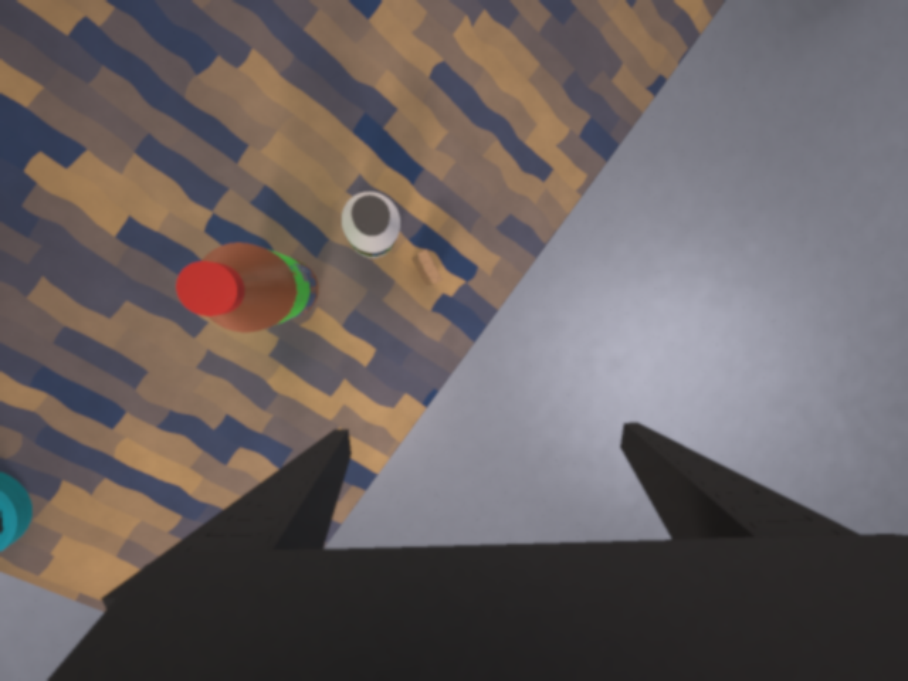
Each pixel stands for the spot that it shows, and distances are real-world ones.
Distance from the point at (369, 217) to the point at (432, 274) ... 9 cm
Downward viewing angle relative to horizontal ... 76 deg
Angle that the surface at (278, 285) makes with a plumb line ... 25 deg
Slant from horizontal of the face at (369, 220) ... 0 deg
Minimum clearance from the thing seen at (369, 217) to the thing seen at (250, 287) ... 5 cm
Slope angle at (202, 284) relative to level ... 0 deg
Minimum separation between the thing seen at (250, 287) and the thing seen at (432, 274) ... 10 cm
